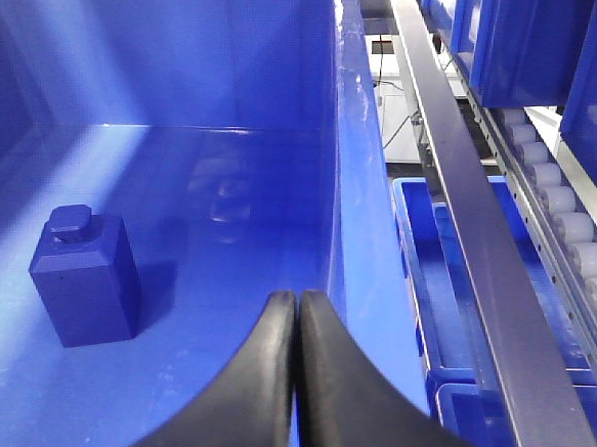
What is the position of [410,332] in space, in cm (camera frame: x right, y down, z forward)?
(3.1, 3.0, 14.2)

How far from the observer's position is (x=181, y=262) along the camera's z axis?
0.383 metres

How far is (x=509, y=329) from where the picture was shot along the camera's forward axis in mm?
310

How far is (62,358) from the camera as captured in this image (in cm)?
32.0

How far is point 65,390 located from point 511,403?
0.818 feet

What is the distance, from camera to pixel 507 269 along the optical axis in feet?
1.140

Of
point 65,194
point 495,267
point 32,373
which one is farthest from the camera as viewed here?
point 65,194

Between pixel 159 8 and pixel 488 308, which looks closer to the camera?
pixel 488 308

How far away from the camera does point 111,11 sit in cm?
46.5

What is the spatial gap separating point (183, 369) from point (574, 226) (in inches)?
12.88

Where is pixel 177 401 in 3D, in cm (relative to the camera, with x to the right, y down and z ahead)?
(-6.9, 10.2, 29.6)

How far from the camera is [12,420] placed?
0.289m

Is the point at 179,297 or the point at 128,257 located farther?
the point at 179,297

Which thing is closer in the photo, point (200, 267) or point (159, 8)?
point (200, 267)

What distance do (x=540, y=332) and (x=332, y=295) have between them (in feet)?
0.547

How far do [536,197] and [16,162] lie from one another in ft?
1.610

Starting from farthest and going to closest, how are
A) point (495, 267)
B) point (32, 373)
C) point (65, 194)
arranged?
point (65, 194) → point (495, 267) → point (32, 373)

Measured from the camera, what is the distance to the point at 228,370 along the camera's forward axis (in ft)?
0.277

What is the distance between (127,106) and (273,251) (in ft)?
0.834

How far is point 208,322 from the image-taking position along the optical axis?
339 mm

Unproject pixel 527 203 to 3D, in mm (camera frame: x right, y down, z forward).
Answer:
(215, -19, 479)

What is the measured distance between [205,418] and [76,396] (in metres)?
0.267

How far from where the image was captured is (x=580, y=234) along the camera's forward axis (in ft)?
1.371
